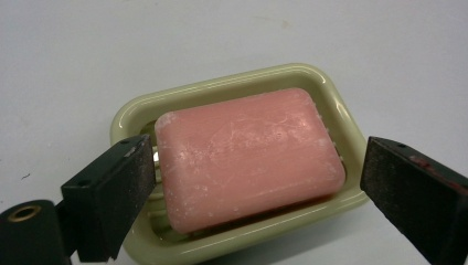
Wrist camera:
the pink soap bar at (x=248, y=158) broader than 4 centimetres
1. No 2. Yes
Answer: 2
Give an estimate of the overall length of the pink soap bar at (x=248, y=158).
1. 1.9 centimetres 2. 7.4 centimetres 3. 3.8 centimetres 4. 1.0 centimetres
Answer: 2
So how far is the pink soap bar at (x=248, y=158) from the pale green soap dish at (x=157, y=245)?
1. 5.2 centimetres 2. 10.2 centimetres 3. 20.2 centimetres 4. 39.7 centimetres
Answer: 1
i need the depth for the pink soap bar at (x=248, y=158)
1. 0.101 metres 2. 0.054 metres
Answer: 1
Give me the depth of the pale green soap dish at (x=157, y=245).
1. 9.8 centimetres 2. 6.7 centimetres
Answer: 1
